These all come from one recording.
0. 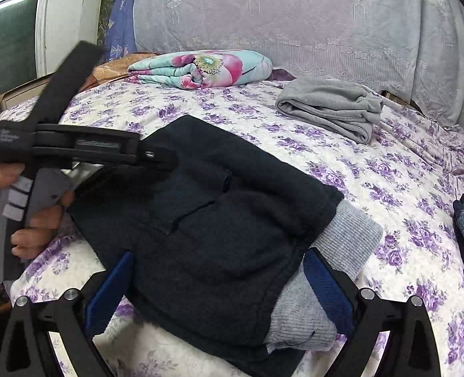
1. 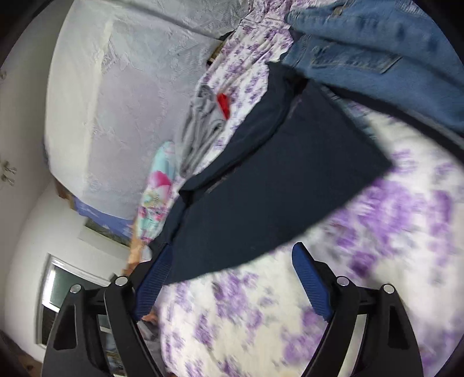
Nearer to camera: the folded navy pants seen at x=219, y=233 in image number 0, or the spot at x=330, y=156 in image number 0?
folded navy pants seen at x=219, y=233 in image number 0

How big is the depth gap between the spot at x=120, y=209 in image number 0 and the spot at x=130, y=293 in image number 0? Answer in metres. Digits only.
0.037

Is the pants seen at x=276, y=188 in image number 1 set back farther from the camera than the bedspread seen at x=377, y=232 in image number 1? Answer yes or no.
Yes.

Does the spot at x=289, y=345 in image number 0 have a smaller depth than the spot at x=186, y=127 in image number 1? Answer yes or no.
Yes.

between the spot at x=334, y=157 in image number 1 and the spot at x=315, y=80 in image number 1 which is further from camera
spot at x=315, y=80 in image number 1

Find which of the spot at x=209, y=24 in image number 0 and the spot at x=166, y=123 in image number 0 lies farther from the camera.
spot at x=209, y=24 in image number 0

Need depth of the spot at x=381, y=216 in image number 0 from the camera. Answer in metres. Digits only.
0.196

